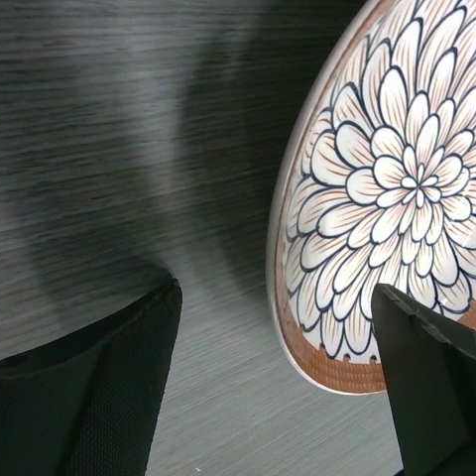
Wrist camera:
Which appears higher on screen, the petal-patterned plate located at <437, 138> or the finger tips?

the petal-patterned plate located at <437, 138>

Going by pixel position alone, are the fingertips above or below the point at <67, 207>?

below

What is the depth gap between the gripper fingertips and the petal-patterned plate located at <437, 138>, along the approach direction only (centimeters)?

around 7.7 cm

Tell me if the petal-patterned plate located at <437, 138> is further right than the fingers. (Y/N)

Y

